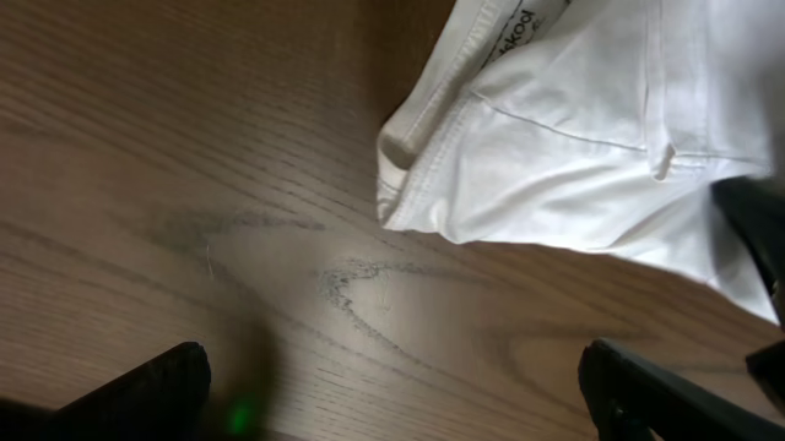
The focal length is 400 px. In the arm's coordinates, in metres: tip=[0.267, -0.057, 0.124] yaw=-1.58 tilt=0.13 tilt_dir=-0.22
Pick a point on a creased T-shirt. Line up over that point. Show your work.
Creased T-shirt: at (593, 104)
Going straight down, the gripper lands at: (388, 207)
Gap right in the picture ≈ 0.096 m
Gap up in the picture ≈ 0.056 m
Picture right, in the arm's axes = (cos(yaw), sin(yaw)) = (cos(-1.58), sin(-1.58)) = (-0.009, -1.000)
Picture up, in the arm's axes = (-sin(yaw), cos(yaw)) = (1.000, -0.009)
Move = gap right × picture right + gap up × picture up = 0.096 × (-0.009, -1.000) + 0.056 × (1.000, -0.009) = (0.055, -0.097) m
New position = tip + move = (0.267, -0.057) + (0.055, -0.097) = (0.322, -0.154) m
Length of the move = √(0.055² + (-0.097)²) = 0.112 m
Already lined up (within 0.02 m)? 0.112 ≥ 0.02, so no
